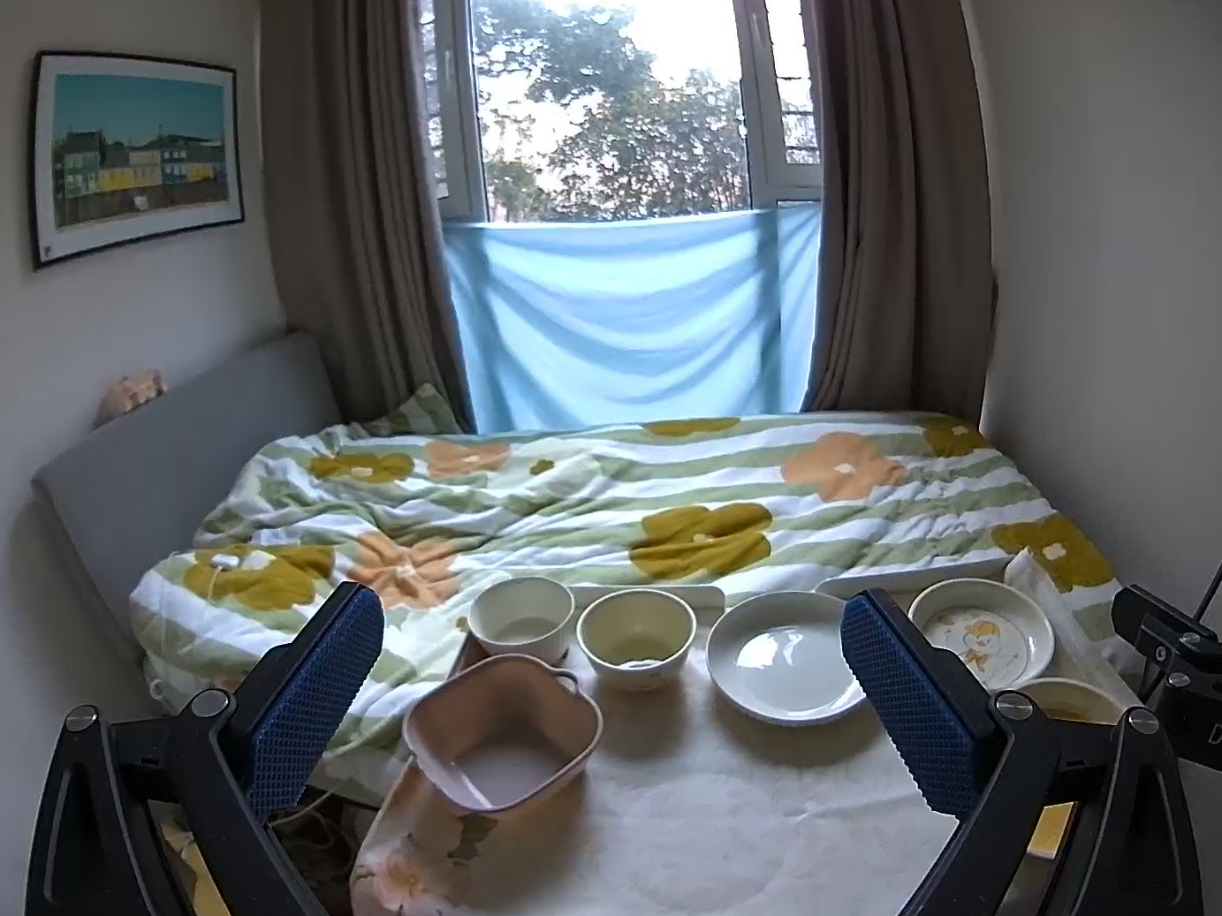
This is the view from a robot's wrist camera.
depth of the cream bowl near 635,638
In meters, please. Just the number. 0.551
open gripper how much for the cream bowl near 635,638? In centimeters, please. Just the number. 11.8
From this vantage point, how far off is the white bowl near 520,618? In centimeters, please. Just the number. 60.4
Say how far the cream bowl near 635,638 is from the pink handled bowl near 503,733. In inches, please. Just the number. 6.8
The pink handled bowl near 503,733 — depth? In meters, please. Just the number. 0.464
